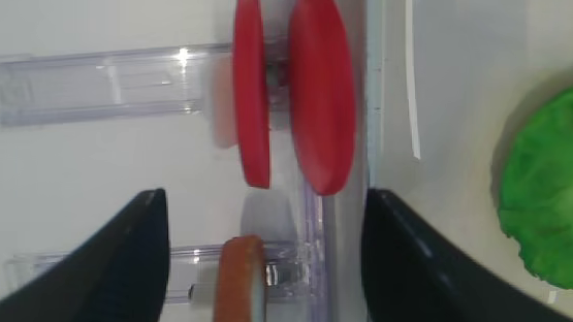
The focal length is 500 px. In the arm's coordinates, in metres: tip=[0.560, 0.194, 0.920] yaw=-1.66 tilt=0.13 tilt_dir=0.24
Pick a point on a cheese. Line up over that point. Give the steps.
Cheese: at (239, 302)
Where the gripper would land: (270, 128)
Gap right in the picture ≈ -0.013 m
Gap up in the picture ≈ -0.076 m
Picture right, in the arm's axes = (cos(yaw), sin(yaw)) = (cos(-1.66), sin(-1.66)) = (-0.089, -0.996)
Picture up, in the arm's axes = (-sin(yaw), cos(yaw)) = (0.996, -0.089)
Move = gap right × picture right + gap up × picture up = -0.013 × (-0.089, -0.996) + (-0.076) × (0.996, -0.089) = (-0.075, 0.020) m
Target = tip + move = (0.560, 0.194) + (-0.075, 0.020) = (0.485, 0.214) m
Distance to move = √((-0.075)² + 0.020²) = 0.078 m
Lined up before moving (within 0.02 m)? 0.078 ≥ 0.02, so no
